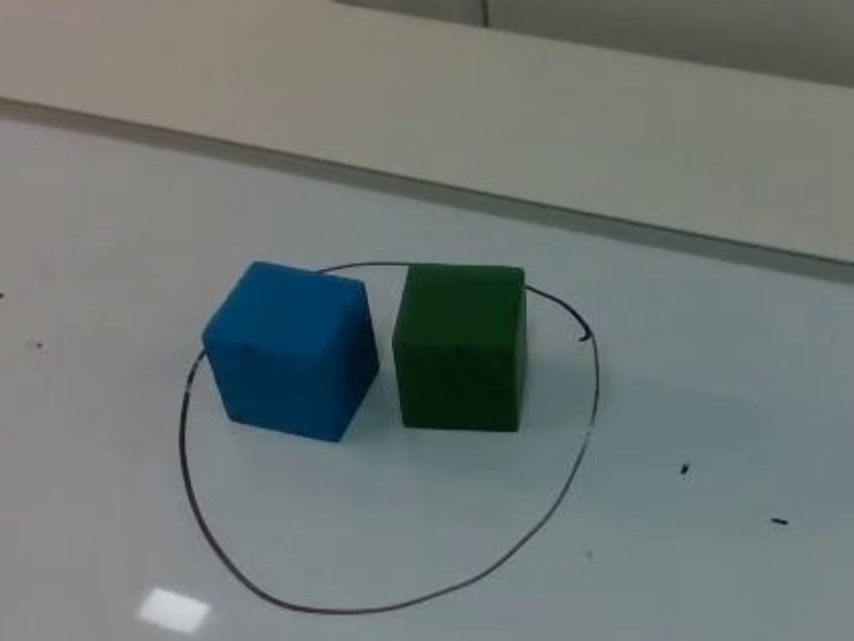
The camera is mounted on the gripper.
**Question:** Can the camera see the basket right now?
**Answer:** No

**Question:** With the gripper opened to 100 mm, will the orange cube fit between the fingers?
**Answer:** I can't see the orange cube here.

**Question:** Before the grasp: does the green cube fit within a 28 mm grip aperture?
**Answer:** No

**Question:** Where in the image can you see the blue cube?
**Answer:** x=294, y=348

